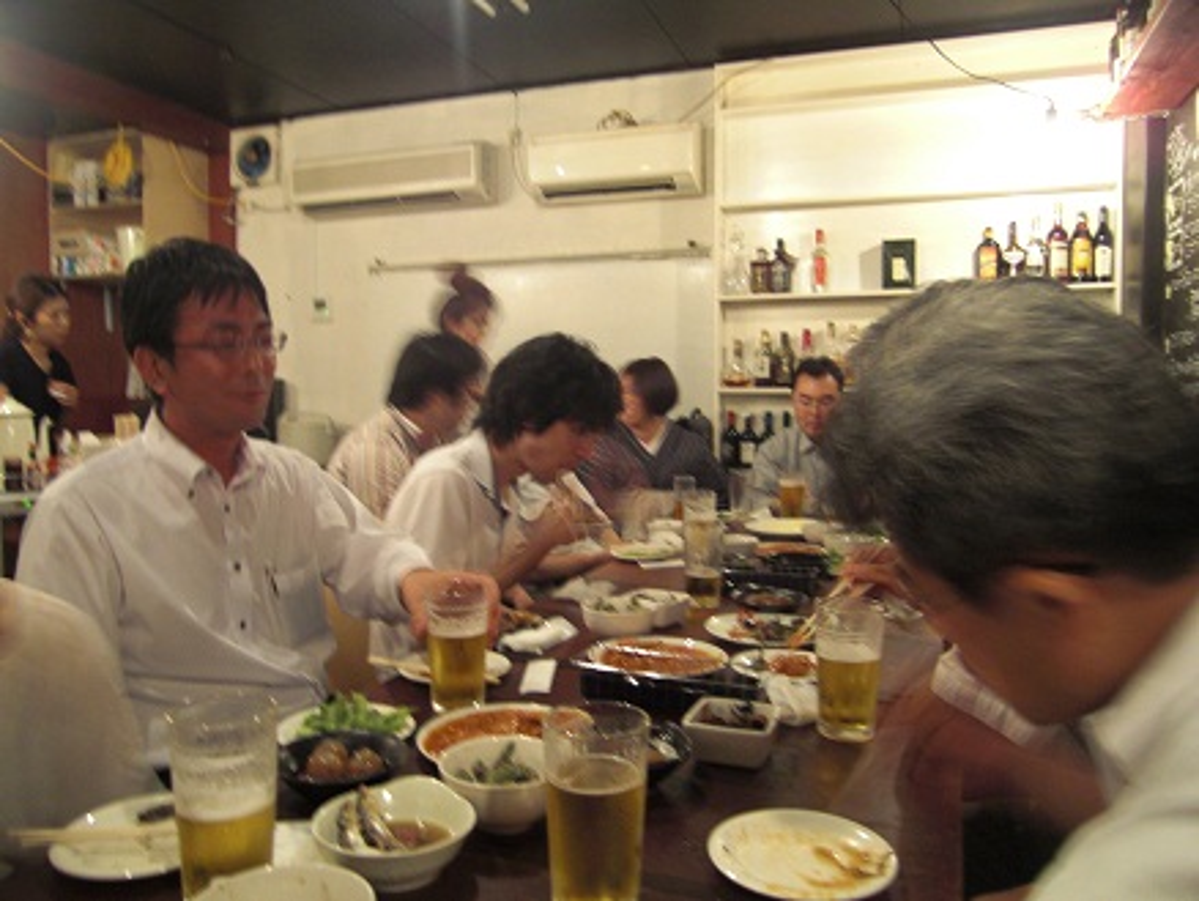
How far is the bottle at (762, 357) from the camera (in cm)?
423.6
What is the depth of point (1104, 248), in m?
3.75
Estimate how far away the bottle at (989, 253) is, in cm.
405.7
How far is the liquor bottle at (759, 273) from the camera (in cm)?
436.4
